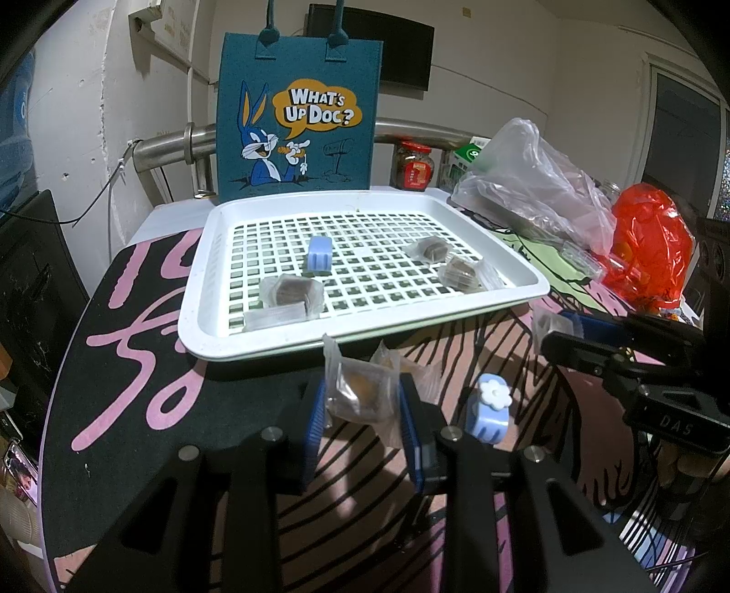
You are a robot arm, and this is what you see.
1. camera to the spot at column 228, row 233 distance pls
291mm.
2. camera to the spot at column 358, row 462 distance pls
132mm.
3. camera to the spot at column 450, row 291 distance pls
241mm.
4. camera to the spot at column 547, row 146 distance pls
345mm.
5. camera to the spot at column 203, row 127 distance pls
362mm.
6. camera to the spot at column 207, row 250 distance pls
214mm.
